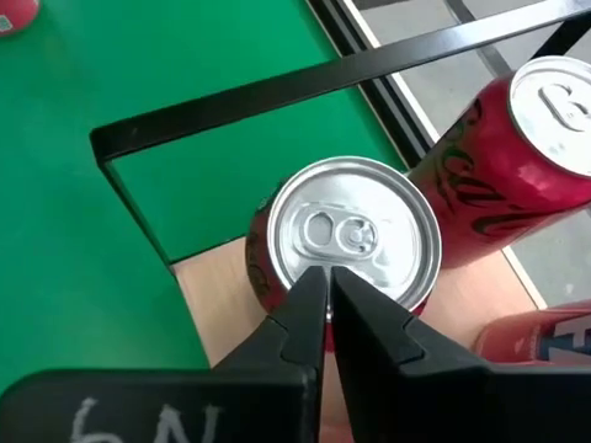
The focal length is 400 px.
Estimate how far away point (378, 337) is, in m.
0.066
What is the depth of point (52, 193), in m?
0.286
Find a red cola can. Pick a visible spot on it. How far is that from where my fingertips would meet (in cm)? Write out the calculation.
Where the fingertips would meet: pixel (335, 288), depth ≈ 10.9 cm
Red cola can: pixel (536, 151), depth ≈ 14.5 cm
Forward = object depth − fingertip depth = 14.5 − 10.9 = 3.6 cm
Right of the fingertips ≈ 7.7 cm
Down from the fingertips ≈ -4.3 cm
Distance = √(forward² + right² + down²) = √(3.6² + 7.7² + (-4.3)²) = 9.5 cm
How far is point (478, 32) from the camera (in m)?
0.143
